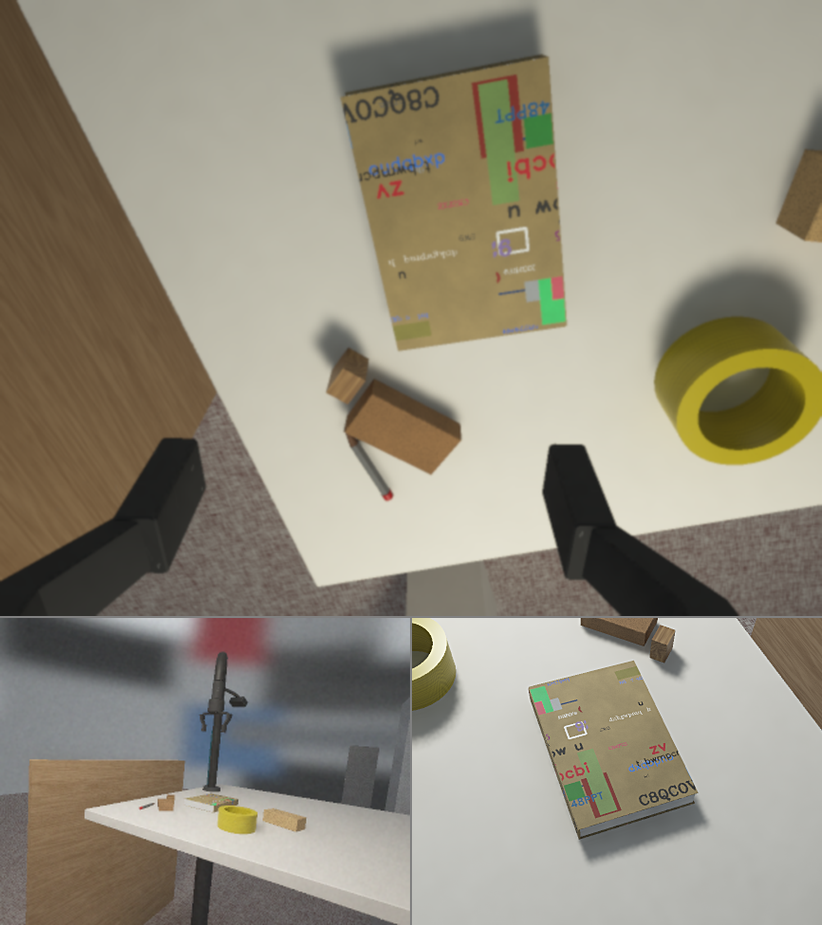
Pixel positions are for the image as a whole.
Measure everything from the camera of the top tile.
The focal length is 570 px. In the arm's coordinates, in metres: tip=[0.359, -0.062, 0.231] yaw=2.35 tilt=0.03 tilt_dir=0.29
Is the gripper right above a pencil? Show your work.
Pencil: pixel (370, 469)
Where the gripper would land: (402, 201)
Error right in the picture ~ -0.028 m
Error up in the picture ~ -0.249 m
Picture right, in the arm's axes = (cos(yaw), sin(yaw)) = (cos(2.35), sin(2.35)) = (-0.703, 0.711)
Picture up, in the arm's axes = (-sin(yaw), cos(yaw)) = (-0.711, -0.703)
Move = error right * picture right + error up * picture up = -0.028 * (-0.703, 0.711) + (-0.249) * (-0.711, -0.703) = (0.197, 0.155) m
Goal = tip + move = (0.359, -0.062) + (0.197, 0.155) = (0.556, 0.093) m
Length of the move = sqrt(0.197**2 + 0.155**2) = 0.251 m
Lined up (within 0.02 m)? 0.251 >= 0.02, so no
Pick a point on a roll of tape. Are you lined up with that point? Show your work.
Roll of tape: pixel (751, 418)
Where the gripper would land: (402, 201)
Error right in the picture ~ 0.282 m
Error up in the picture ~ -0.177 m
Picture right, in the arm's axes = (cos(yaw), sin(yaw)) = (cos(2.35), sin(2.35)) = (-0.703, 0.711)
Picture up, in the arm's axes = (-sin(yaw), cos(yaw)) = (-0.711, -0.703)
Move = error right * picture right + error up * picture up = 0.282 * (-0.703, 0.711) + (-0.177) * (-0.711, -0.703) = (-0.072, 0.325) m
Goal = tip + move = (0.359, -0.062) + (-0.072, 0.325) = (0.287, 0.263) m
Length of the move = sqrt((-0.072)**2 + 0.325**2) = 0.333 m
Lined up (within 0.02 m)? 0.333 >= 0.02, so no
